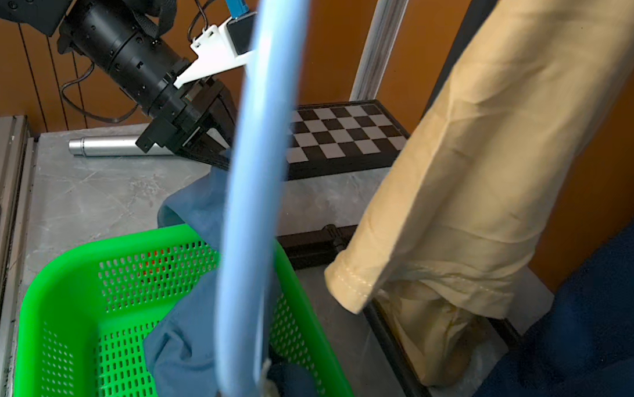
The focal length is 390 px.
The distance between the lens and point (603, 341) is 0.410 m.
The actual distance between point (380, 318) and point (629, 384) is close to 0.235 m.
The camera sees point (74, 389) at a depth of 0.358 m.
The distance from the camera to point (380, 318) is 0.497 m.
Between point (629, 384) and point (57, 105), the lens is nearest to point (629, 384).
The vector from point (603, 341) to point (57, 105) has a length of 0.824 m.
Looking through the camera, point (153, 2) is about 0.291 m away.
